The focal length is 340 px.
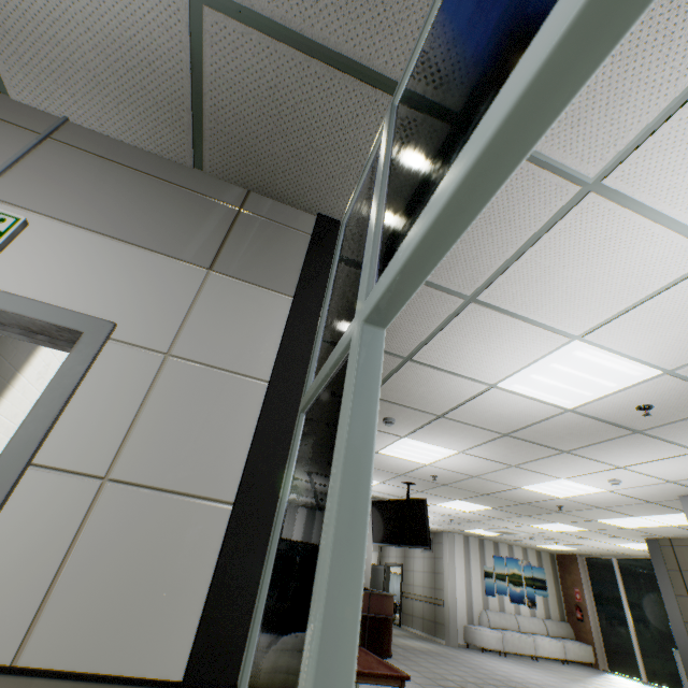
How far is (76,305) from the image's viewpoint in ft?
4.63

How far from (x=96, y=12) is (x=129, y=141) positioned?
0.56 meters

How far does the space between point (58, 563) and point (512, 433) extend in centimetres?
472

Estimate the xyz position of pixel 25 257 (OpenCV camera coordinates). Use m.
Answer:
(-1.33, -0.36, 1.44)

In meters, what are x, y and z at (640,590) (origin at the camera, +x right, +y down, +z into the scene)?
(9.55, 7.96, 11.09)

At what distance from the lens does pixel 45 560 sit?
40.1 inches

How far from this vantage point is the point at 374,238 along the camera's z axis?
105 centimetres

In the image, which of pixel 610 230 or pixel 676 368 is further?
pixel 676 368

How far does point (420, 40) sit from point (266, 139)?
0.86 m

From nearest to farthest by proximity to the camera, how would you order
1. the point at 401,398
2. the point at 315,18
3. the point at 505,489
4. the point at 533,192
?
the point at 315,18 → the point at 533,192 → the point at 401,398 → the point at 505,489

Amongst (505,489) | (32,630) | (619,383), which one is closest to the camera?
(32,630)

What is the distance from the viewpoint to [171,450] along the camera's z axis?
49.9 inches

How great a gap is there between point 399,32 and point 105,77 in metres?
1.41

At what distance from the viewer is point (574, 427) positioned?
4.14 m

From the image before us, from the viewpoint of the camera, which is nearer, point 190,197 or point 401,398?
point 190,197

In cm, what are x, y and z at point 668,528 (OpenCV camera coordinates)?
(727, 414, 772)

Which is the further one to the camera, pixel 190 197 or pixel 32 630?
pixel 190 197

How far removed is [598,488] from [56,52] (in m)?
8.27

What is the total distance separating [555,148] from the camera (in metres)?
1.66

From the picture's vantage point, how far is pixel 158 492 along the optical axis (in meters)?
1.19

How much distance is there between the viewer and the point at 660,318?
2488mm

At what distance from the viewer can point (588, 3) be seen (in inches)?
14.2

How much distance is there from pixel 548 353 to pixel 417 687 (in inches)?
261
